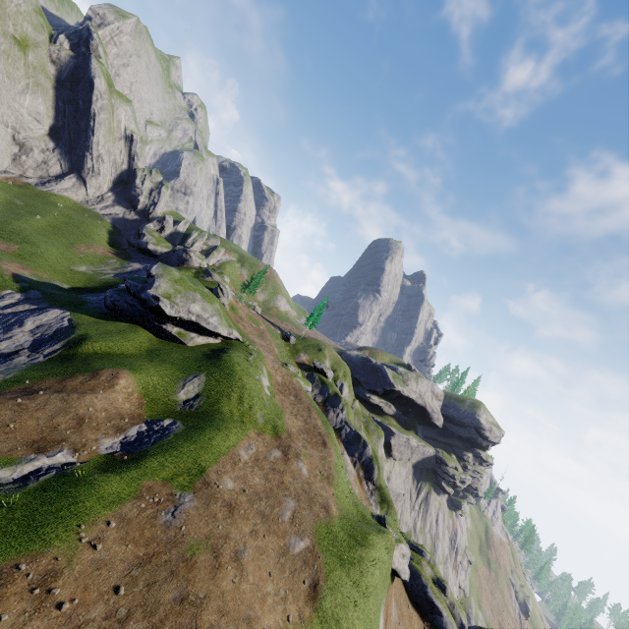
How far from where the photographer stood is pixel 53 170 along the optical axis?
217 ft

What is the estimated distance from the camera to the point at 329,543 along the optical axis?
21625 mm

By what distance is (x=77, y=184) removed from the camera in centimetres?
6694

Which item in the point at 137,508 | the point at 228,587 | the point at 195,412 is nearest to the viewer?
the point at 228,587

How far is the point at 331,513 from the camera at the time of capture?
24562 mm

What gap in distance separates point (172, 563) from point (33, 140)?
85.6 meters

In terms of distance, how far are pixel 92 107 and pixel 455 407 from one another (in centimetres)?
10735

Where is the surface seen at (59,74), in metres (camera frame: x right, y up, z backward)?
(-55.90, 52.67, -68.94)

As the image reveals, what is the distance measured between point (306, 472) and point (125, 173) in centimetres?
7915

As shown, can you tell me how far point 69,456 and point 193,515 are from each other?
8.32 m

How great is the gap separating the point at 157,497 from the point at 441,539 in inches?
2969

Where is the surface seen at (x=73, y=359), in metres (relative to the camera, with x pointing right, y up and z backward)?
(-21.03, -3.90, -27.41)

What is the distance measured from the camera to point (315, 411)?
39688 mm

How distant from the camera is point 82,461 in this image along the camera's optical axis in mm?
18750

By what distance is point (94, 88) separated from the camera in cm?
6812

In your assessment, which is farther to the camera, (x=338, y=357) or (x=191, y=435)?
(x=338, y=357)

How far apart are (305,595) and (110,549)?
1099 centimetres

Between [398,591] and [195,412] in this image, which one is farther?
[398,591]

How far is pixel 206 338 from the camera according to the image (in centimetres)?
3894

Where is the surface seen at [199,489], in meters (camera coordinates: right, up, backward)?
(-7.22, -10.97, -19.67)

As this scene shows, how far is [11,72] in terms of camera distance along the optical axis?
196 feet

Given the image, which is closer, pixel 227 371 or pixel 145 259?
pixel 227 371

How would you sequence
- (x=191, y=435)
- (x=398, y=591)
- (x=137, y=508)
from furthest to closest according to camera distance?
(x=398, y=591) → (x=191, y=435) → (x=137, y=508)
